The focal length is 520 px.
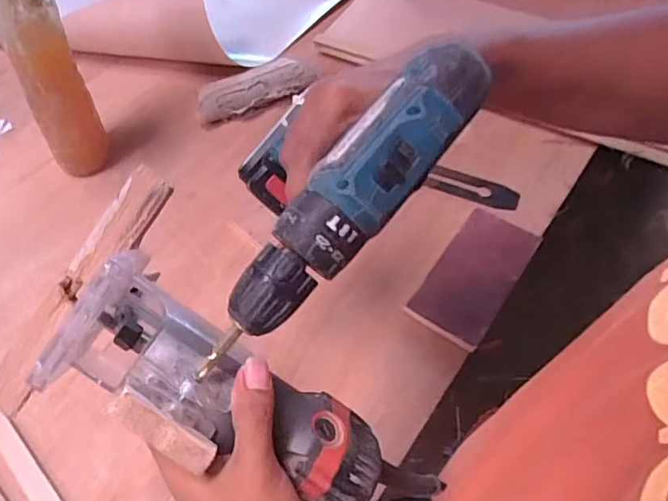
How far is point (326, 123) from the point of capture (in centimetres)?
33.0

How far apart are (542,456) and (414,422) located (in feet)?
0.91

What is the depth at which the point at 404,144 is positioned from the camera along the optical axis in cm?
28.1

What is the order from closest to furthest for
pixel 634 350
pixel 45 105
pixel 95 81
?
1. pixel 634 350
2. pixel 45 105
3. pixel 95 81

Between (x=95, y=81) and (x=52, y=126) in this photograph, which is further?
(x=95, y=81)

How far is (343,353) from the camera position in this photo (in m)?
0.61

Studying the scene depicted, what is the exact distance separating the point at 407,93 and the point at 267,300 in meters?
0.13

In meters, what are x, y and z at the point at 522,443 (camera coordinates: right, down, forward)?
(0.108, 0.115, 0.335)

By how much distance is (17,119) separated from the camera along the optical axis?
78.3 centimetres

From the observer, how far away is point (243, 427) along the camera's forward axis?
0.29m

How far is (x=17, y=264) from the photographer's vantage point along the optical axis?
0.66 metres

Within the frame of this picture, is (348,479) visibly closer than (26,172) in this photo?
Yes

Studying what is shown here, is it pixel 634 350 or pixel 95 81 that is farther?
pixel 95 81

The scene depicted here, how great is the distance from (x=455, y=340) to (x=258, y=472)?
387 millimetres

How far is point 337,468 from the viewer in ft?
1.02

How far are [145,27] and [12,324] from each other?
1.693 feet

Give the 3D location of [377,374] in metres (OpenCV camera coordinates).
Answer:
(0.044, 0.139, 0.606)

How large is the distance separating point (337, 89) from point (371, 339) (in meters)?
0.36

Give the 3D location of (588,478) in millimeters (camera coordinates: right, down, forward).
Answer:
(121, 111, 281)

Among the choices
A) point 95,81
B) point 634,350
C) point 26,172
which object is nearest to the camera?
point 634,350

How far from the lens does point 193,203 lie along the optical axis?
718 mm

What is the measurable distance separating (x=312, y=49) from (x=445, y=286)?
50.1cm

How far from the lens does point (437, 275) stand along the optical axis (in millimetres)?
667
